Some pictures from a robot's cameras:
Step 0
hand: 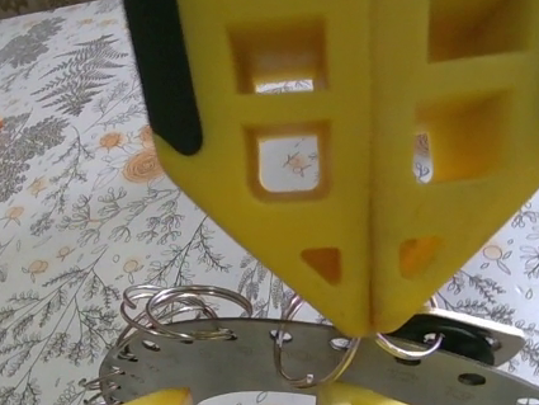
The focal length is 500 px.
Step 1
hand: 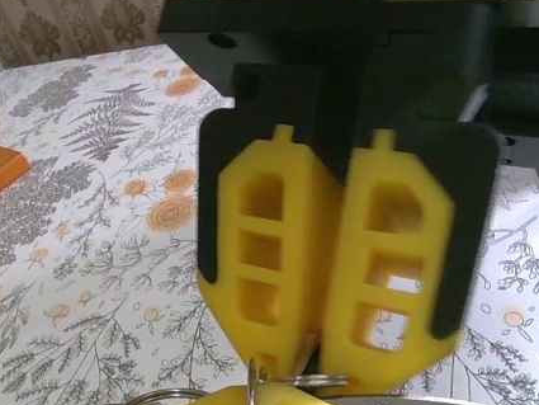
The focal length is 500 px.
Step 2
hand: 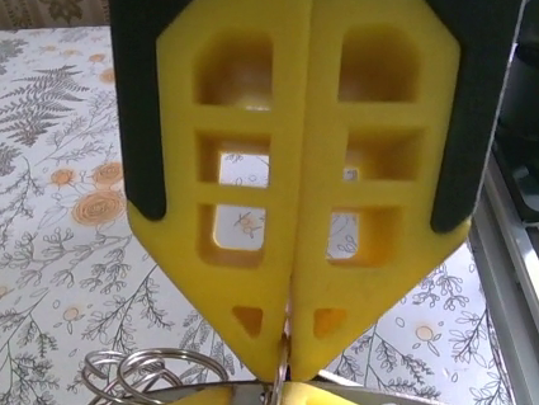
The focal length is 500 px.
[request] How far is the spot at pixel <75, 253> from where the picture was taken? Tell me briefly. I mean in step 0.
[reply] I'd say 0.313 meters.
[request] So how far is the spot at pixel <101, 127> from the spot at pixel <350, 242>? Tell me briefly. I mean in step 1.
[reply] My estimate is 0.458 meters.
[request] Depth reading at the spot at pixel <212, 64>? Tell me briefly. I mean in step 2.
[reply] It's about 0.070 meters away.
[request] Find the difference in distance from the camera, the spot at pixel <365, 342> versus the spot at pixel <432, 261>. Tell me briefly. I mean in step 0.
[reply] Close to 0.027 meters.
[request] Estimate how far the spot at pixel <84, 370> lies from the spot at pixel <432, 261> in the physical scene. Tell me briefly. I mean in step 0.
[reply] That's roughly 0.235 meters.
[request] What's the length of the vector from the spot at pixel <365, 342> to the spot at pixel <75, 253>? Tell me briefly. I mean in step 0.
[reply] approx 0.266 meters
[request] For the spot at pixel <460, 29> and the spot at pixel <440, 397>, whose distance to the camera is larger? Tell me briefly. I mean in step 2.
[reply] The spot at pixel <440, 397>.
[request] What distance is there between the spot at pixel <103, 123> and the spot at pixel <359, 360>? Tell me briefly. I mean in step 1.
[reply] Estimated: 0.471 meters.
